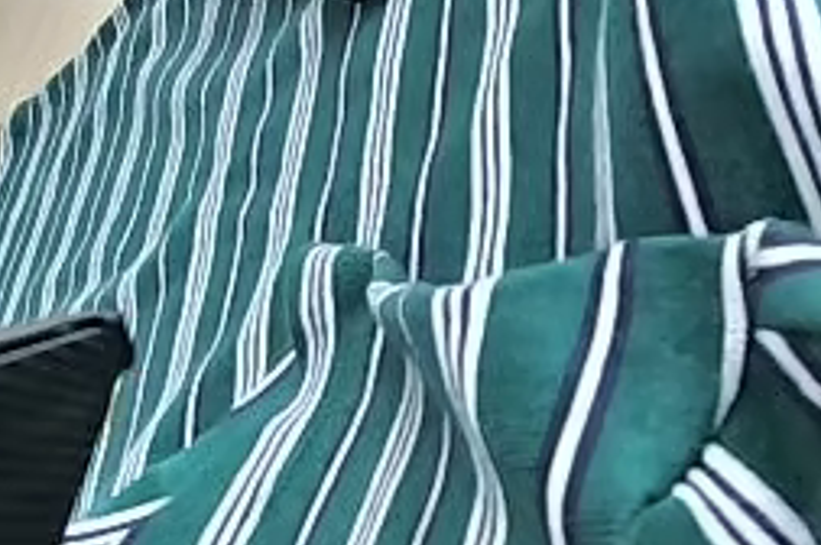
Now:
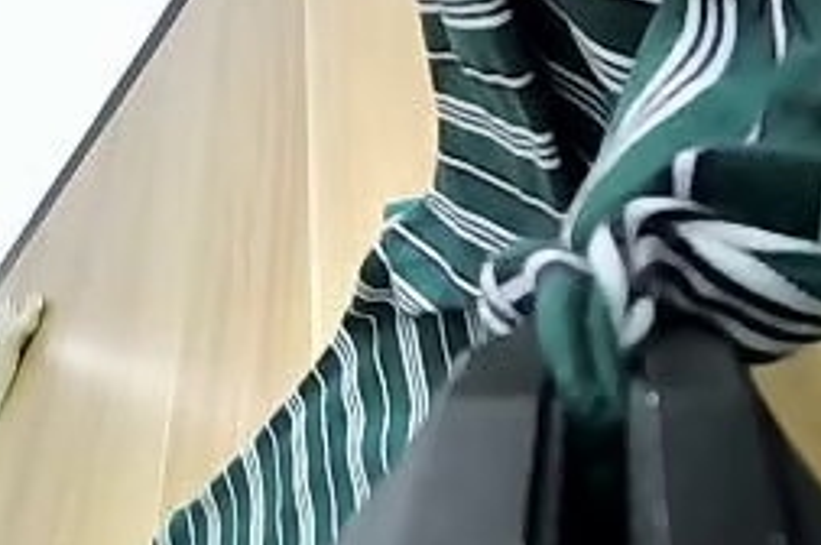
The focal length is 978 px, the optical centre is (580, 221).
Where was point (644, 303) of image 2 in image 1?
moved
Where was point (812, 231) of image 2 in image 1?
moved
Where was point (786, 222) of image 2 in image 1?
moved
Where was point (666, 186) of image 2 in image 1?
moved
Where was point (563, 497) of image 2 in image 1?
on the gripper
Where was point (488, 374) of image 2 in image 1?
on the gripper
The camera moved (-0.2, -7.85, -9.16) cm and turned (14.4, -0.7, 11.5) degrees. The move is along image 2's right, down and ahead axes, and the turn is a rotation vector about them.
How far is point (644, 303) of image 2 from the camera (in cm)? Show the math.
In image 1: it moved, so can't triangulate
Depth by eye ≈ 8.4 cm
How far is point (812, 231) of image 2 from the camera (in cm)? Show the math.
In image 1: it moved, so can't triangulate
Depth by eye ≈ 8.7 cm
